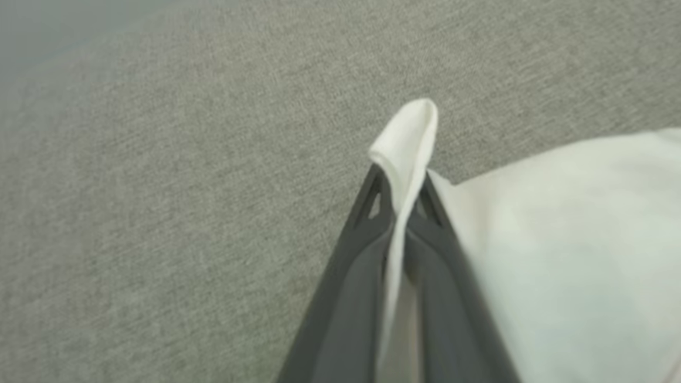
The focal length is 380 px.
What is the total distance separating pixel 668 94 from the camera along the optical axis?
102 millimetres

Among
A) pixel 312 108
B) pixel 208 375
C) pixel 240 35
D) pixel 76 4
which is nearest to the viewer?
pixel 208 375

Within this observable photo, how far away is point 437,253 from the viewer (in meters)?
0.074

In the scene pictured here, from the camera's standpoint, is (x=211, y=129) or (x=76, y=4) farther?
(x=76, y=4)

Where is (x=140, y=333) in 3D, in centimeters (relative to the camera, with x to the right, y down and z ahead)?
(-5.5, 3.9, 11.4)

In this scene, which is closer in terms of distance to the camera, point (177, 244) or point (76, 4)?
point (177, 244)

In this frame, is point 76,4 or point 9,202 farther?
point 76,4

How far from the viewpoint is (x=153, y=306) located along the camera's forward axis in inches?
4.58

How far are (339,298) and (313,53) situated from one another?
103 mm

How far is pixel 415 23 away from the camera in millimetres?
136

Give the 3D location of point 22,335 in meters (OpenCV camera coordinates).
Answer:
(-0.094, 0.042, 0.123)

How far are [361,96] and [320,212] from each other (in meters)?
0.043

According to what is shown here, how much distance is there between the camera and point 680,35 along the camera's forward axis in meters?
0.109

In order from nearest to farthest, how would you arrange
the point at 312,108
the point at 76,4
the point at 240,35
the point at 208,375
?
the point at 208,375, the point at 312,108, the point at 240,35, the point at 76,4

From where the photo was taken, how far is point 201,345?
109 millimetres

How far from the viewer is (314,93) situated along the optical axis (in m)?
0.133

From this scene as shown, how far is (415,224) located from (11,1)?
0.523m

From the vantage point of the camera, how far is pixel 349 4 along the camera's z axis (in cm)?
14.9

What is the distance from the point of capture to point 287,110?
0.132m

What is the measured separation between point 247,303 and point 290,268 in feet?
0.048

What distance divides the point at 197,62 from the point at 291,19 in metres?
0.042

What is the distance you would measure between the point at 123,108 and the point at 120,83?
0.61 inches

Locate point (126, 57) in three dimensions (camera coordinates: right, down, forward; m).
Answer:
(-0.093, -0.059, 0.169)
